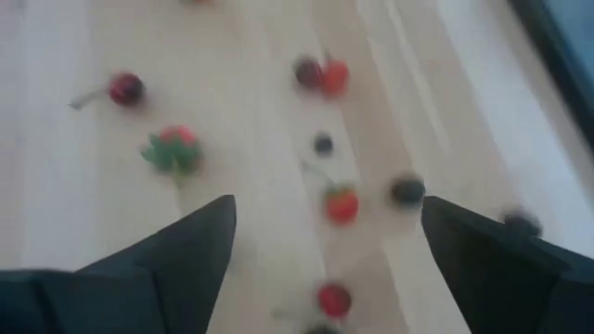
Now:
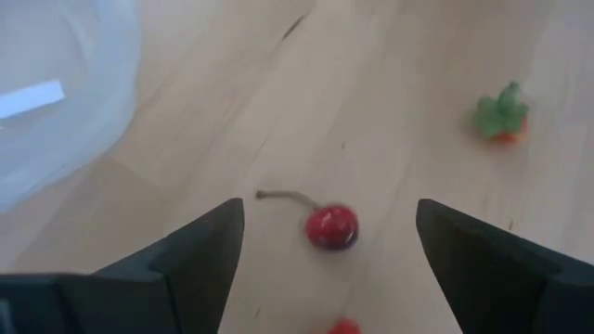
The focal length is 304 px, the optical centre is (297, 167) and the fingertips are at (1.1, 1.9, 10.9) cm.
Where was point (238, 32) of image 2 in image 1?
out of view
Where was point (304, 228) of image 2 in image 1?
[106, 92]
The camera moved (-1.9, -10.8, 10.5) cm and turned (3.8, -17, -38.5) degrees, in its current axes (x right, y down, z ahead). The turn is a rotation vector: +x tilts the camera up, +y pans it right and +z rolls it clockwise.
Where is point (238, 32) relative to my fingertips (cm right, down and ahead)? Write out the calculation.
Match in image 1: out of view, so can't triangulate
Estimated depth: about 18.0 cm
Right of the camera = (x - centre x) * depth / focal length = (238 - 297) * 18.0 / 304 = -3.5 cm
Down from the camera = (y - centre y) * depth / focal length = (32 - 167) * 18.0 / 304 = -8.0 cm
Offset = (right, down, depth) - fingertips = (-3.5, -8.0, 18.0) - (1.1, 1.9, 10.9) = (-4.6, -9.9, 7.1) cm
Between the fingers? no
